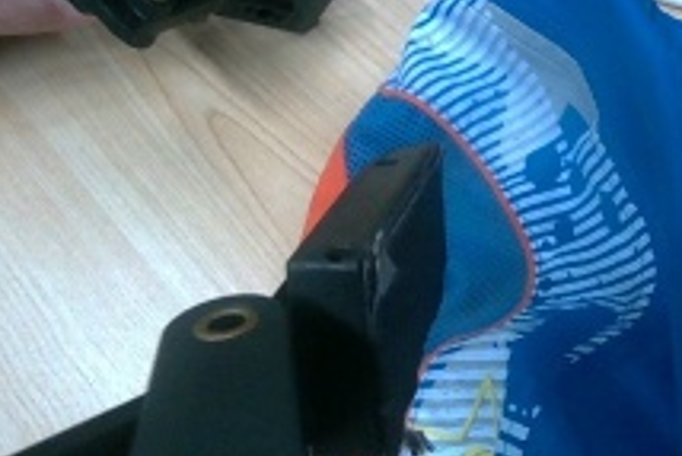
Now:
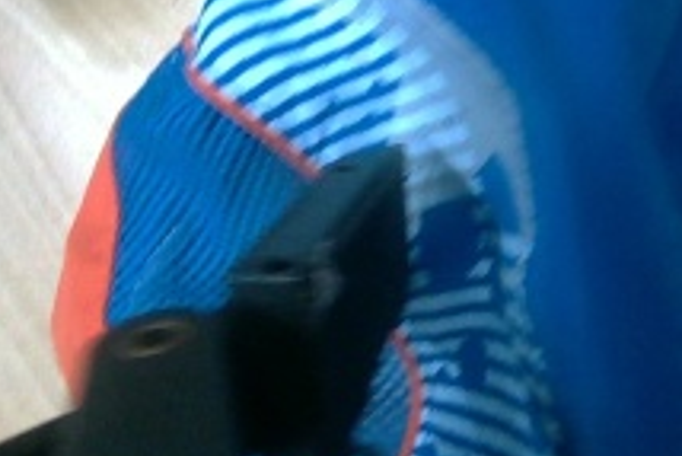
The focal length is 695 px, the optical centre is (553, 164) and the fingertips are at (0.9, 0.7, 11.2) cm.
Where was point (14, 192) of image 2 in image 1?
[237, 220]
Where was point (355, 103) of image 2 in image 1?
[486, 102]
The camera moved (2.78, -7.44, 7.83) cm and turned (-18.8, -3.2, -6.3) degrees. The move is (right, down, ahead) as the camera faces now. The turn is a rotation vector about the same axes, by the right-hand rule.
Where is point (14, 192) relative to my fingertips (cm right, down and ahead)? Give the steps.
Same point in image 1: (237, 220)
Lens distortion: small
Without the rotation = (237, 220) rotated by (18.8, 3.2, 6.3) degrees = (281, -44)
Parallax in x = 281 - 14 = 267 px
Pixels from centre = 281 - 553 = -272 px
Depth = (focal length * move right - pixels from centre * move ahead) / parallax = (695 * 2.78 - (-272) * 7.83) / 267 = (1932.1 - (-2129.76)) / 267 = 4061.86 / 267 = 15.2 cm
Right of the camera = (x - centre x) * depth / focal length = (14 - 553) * 15.2 / 695 = -11.8 cm
Down from the camera = (y - centre y) * depth / focal length = (192 - 164) * 15.2 / 695 = 0.6 cm
From the fingertips = (right, down, depth) - fingertips = (-11.8, 0.6, 15.2) - (0.9, 0.7, 11.2) = (-12.7, -0.1, 4.0) cm
Would closing now pinch that exact spot? no
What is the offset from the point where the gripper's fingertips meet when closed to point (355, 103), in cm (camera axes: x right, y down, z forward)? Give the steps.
Same point in image 1: (486, 102)
Lens distortion: small
Without the rotation = (486, 102) rotated by (18.8, 3.2, 6.3) degrees = (542, -149)
Parallax in y = -149 - 103 = -252 px
Pixels from centre = -149 - 164 = -313 px
Depth = (focal length * move down - pixels from centre * move ahead) / parallax = (695 * (-7.44) - (-313) * 7.83) / (-252) = (-5170.8 - (-2450.79)) / (-252) = -2720.01 / (-252) = 10.8 cm
Right of the camera = (x - centre x) * depth / focal length = (355 - 553) * 10.8 / 695 = -3.1 cm
Down from the camera = (y - centre y) * depth / focal length = (103 - 164) * 10.8 / 695 = -0.9 cm
From the fingertips = (right, down, depth) - fingertips = (-3.1, -0.9, 10.8) - (0.9, 0.7, 11.2) = (-4.0, -1.6, -0.4) cm
Would closing now pinch that exact spot? maybe
